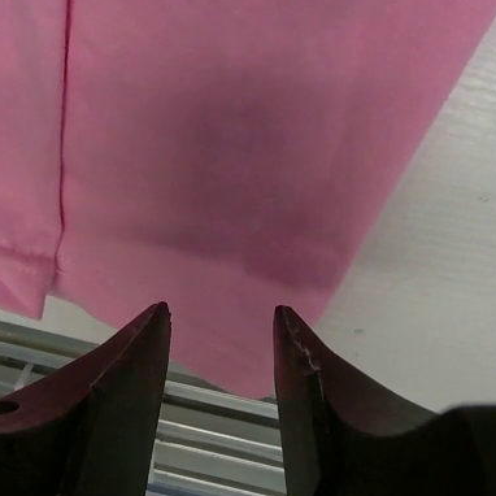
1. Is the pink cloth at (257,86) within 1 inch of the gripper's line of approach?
no
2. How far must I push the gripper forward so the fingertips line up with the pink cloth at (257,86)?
1.7 inches
